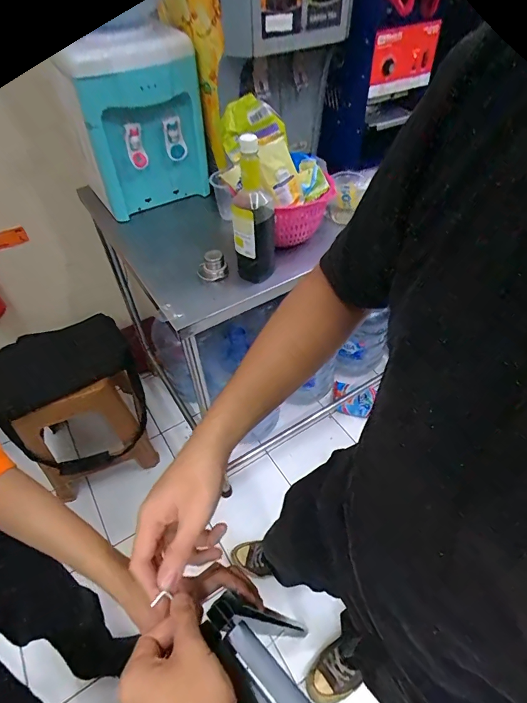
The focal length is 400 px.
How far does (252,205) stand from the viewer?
698mm

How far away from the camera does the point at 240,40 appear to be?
2.386 ft

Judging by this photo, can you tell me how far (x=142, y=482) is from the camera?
1.337 m

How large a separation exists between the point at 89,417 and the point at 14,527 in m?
0.748

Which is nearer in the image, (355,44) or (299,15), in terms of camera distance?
(299,15)

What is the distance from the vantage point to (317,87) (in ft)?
3.053

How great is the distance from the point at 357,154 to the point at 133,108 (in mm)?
550

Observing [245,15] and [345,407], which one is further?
[345,407]

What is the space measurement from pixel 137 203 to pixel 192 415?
0.812m

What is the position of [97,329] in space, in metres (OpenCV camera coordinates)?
(-0.541, -0.073, 1.293)

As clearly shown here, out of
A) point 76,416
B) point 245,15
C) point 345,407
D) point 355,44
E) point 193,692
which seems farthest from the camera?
point 345,407

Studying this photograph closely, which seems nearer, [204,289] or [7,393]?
[204,289]

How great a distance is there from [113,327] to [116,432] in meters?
0.354

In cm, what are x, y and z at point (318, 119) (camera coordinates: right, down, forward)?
(13.8, -57.7, 98.4)

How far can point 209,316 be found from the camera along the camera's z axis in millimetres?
757

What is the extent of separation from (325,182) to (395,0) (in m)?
0.364

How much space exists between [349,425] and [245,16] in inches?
46.89

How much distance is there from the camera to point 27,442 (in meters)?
1.071

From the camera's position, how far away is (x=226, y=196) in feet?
3.000

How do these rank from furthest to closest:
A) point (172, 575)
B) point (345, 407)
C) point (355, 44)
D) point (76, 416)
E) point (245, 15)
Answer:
1. point (345, 407)
2. point (76, 416)
3. point (355, 44)
4. point (245, 15)
5. point (172, 575)

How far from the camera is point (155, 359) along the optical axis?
1.387m

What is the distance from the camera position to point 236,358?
1.254m

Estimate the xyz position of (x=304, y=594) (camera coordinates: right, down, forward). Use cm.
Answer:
(10.9, 64.5, 105.0)
